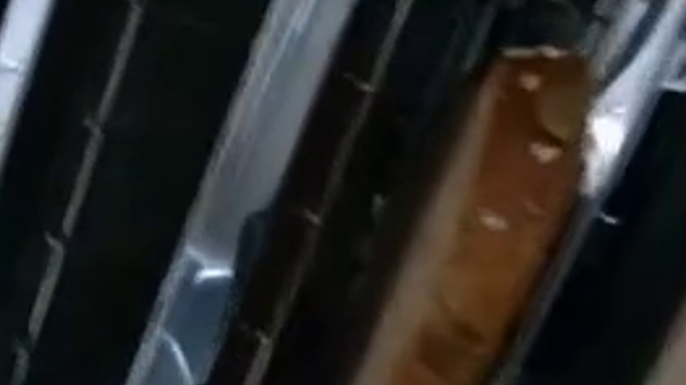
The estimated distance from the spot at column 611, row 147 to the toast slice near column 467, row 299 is 0.028 m.
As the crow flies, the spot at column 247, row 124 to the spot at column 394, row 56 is 0.022 m.
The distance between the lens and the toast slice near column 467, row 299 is 0.112 m.
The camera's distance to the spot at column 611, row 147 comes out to 0.114 m.
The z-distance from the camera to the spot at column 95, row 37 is 0.124 m.
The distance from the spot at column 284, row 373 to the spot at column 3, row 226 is 0.049 m.
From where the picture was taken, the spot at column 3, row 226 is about 0.129 m away.
